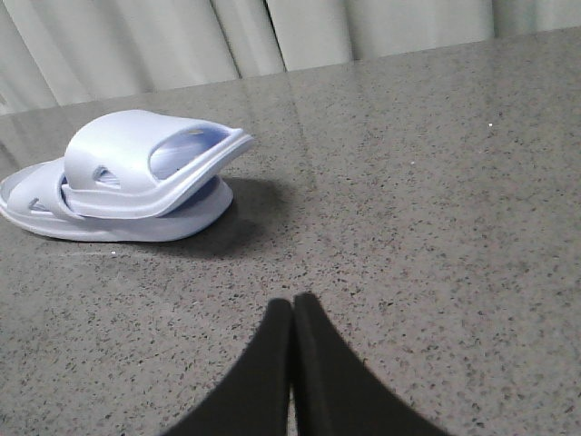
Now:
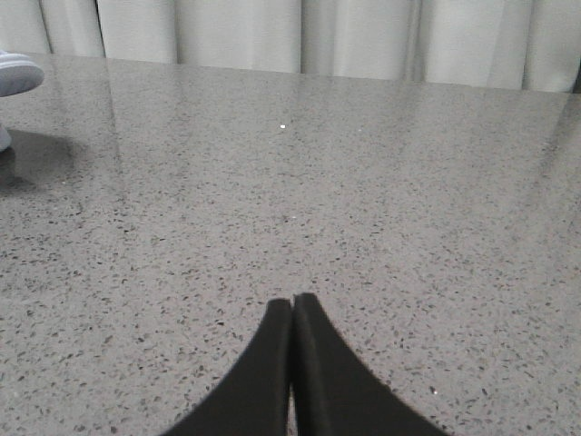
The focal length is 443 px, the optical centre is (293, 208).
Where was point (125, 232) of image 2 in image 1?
[351, 294]
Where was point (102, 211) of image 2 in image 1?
[324, 269]
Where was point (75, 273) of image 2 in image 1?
hidden
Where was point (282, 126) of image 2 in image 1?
[490, 125]
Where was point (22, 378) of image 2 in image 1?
out of view
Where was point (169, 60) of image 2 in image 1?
[346, 58]
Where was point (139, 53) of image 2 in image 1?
[316, 59]
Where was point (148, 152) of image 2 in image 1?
[351, 186]
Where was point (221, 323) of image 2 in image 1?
[481, 425]
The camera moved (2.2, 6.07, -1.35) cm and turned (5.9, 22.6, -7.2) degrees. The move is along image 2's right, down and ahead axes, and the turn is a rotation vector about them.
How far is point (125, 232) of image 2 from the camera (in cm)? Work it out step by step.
Same point in image 1: (351, 294)
Lens distortion: small
Without the rotation = (351, 294) rotated by (-5.9, -22.6, 7.2) degrees = (157, 342)
Disparity in y = 342 - 232 = 110 px
Pixels from centre = 342 - 208 = 134 px
Depth = (focal length * move down - pixels from centre * move ahead) / disparity = (443 * 6.07 - 134 * (-1.35)) / 110 = (2689.01 - (-180.9)) / 110 = 2869.91 / 110 = 26.1 cm
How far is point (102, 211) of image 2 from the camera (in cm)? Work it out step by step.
Same point in image 1: (324, 269)
Lens distortion: small
Without the rotation = (324, 269) rotated by (-5.9, -22.6, 7.2) degrees = (131, 314)
Disparity in y = 314 - 211 = 103 px
Pixels from centre = 314 - 208 = 106 px
Depth = (focal length * move down - pixels from centre * move ahead) / disparity = (443 * 6.07 - 106 * (-1.35)) / 103 = (2689.01 - (-143.1)) / 103 = 2832.11 / 103 = 27.5 cm
